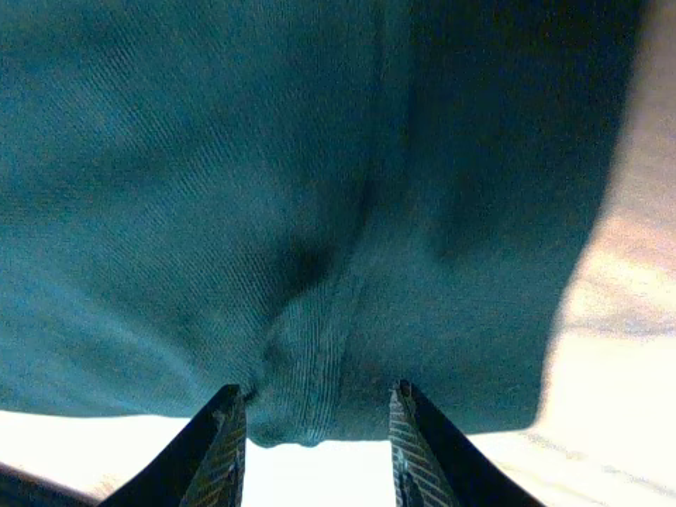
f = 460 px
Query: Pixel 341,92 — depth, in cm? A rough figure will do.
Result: approx. 12 cm
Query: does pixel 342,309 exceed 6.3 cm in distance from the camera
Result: yes
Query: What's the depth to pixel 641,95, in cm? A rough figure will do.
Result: approx. 11 cm
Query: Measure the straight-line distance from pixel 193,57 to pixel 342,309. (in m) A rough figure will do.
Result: approx. 0.09 m
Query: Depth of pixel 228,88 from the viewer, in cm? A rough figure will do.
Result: approx. 12 cm
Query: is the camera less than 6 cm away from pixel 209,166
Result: no
